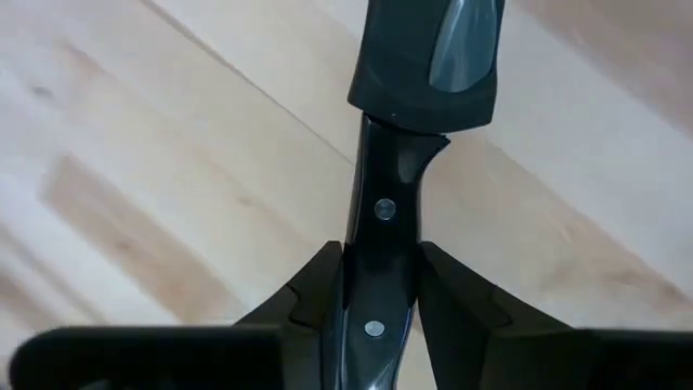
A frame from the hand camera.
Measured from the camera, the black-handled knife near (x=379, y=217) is 3.7 inches away.
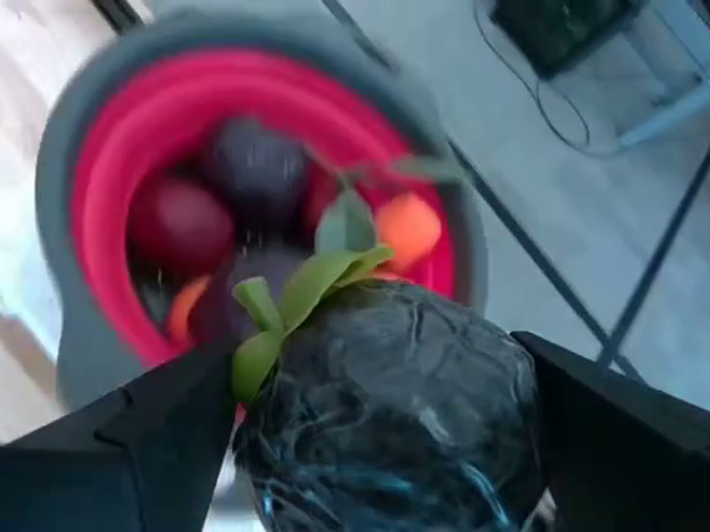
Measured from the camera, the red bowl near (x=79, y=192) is 6.8 inches away.
